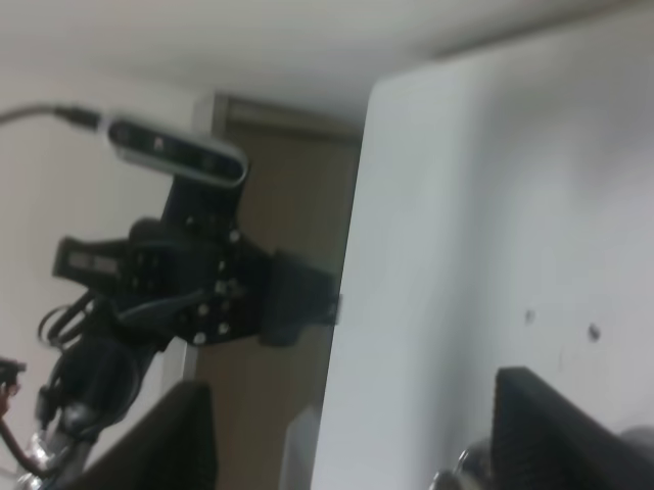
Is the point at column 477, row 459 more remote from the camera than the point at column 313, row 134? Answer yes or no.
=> No
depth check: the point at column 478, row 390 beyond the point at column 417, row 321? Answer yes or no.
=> No
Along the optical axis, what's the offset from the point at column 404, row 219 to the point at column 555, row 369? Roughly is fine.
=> -27 centimeters
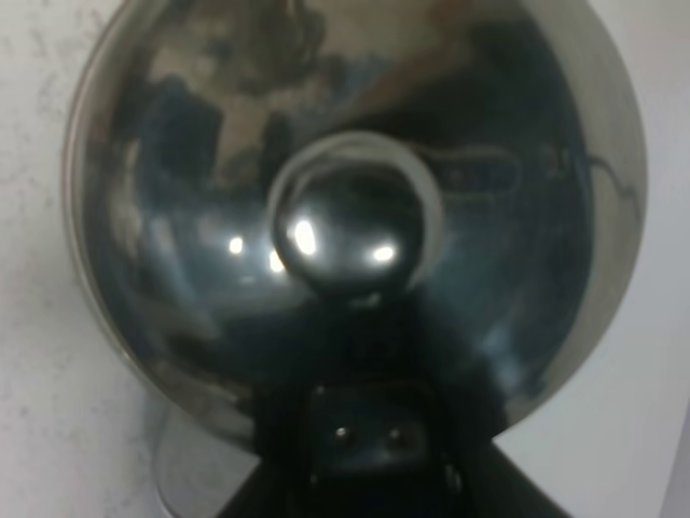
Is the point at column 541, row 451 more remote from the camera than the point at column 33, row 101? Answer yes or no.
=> Yes
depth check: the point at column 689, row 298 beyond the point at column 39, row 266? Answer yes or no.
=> Yes
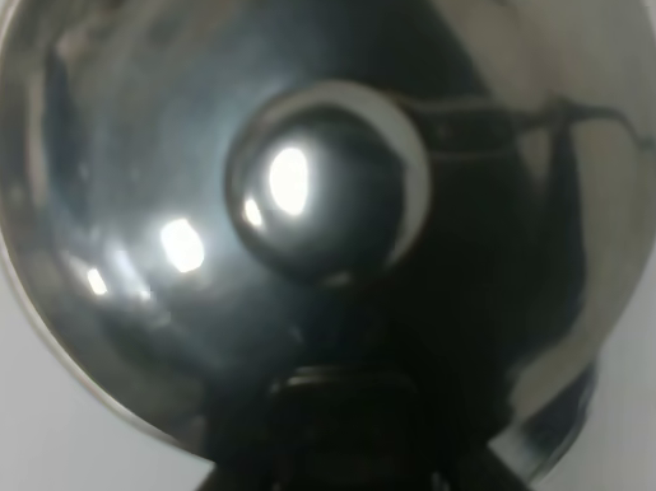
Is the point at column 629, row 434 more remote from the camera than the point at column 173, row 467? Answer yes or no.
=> Yes
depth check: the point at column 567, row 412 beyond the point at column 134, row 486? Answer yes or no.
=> Yes
